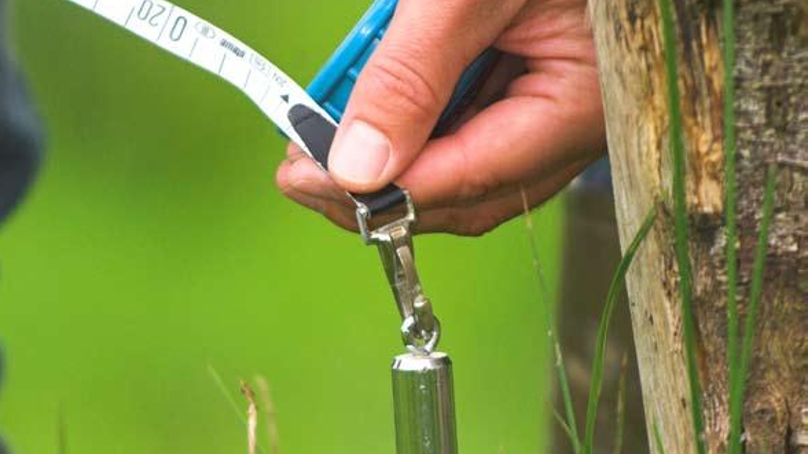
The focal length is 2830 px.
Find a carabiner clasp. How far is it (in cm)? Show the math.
Position in the image: (401, 271)
Edges: (357, 198), (428, 350)
Size in pixels = √((428 - 357)² + (350 - 198)²) = 168 px
True size ≈ 4.0 cm
Depth = focal length · true size / size in pixels = 2830 · 4.0 / 168 = 67.4 cm
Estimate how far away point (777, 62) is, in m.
0.628
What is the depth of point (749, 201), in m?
0.637
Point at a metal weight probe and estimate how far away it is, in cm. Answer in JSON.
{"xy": [421, 402], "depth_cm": 67.2}
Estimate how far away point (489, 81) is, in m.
0.778
